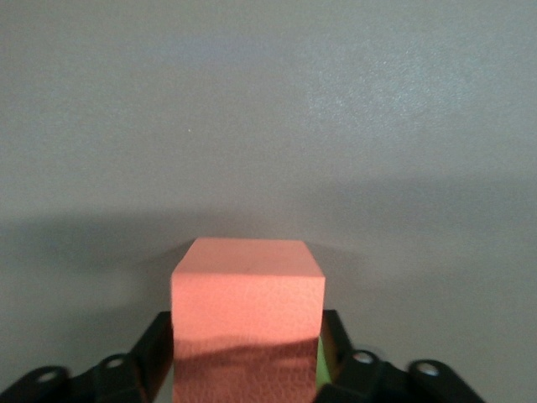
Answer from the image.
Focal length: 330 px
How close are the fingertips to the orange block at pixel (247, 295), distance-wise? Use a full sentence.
The orange block at pixel (247, 295) sits 43 mm from the gripper's fingertips.
